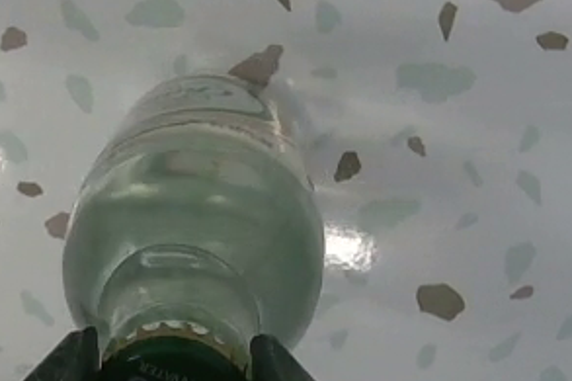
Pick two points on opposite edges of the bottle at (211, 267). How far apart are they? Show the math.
True span ≈ 6.0 cm
Endpoints: (68, 303), (322, 240)
Apparent span = √((322 − 68)² + (303 − 240)²) = 262 px
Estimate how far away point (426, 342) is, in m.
0.306
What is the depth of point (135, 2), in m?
0.278
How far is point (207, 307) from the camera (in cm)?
14.0
